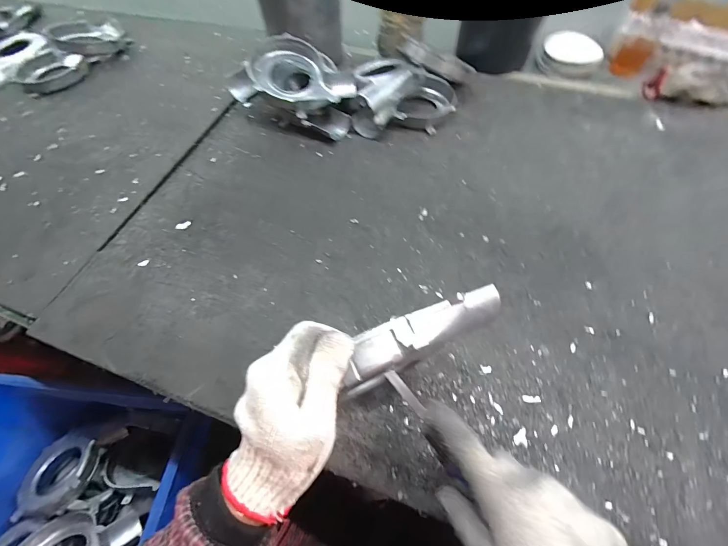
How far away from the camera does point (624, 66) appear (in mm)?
686

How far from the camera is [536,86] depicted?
0.67 m

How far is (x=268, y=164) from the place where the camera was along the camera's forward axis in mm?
572

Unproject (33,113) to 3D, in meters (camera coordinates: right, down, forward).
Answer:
(-0.719, -0.347, 0.702)

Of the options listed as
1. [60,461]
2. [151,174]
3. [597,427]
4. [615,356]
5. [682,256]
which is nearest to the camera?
[597,427]

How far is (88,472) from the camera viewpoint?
0.61m

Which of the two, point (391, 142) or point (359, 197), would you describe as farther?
point (391, 142)

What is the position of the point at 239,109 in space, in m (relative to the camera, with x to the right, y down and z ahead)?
(-0.260, -0.345, 0.676)

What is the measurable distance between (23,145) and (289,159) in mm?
556

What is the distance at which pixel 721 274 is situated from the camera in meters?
0.45

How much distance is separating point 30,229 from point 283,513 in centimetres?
61.0

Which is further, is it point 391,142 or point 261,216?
point 391,142

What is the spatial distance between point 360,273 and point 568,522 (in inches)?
12.85

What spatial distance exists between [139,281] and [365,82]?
1.728 ft

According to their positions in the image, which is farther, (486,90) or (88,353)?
(486,90)

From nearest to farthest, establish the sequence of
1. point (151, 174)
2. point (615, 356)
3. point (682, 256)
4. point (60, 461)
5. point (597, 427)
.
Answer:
point (597, 427)
point (615, 356)
point (682, 256)
point (151, 174)
point (60, 461)

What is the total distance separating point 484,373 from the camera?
0.39 m

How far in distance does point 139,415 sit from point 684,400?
0.90m

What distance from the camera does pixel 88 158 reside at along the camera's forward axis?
620 millimetres

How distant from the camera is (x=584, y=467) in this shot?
33.7cm

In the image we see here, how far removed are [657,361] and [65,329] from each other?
0.74m

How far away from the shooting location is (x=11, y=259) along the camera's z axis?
495 mm

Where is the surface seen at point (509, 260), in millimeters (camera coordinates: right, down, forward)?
(210, -18, 466)
